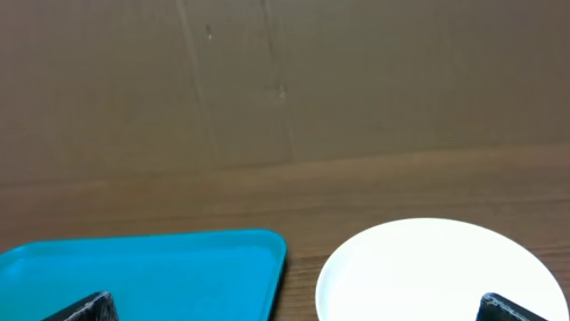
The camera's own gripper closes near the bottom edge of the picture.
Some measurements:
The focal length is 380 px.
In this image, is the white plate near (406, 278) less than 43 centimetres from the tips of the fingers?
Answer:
yes
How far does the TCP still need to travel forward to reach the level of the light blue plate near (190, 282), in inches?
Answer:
9.8 inches
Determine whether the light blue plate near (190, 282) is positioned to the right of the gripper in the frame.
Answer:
no
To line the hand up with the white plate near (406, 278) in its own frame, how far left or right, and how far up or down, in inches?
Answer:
4.0 inches right, 6.3 inches down
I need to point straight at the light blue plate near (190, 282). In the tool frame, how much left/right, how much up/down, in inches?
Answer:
4.5 inches left, 8.0 inches down
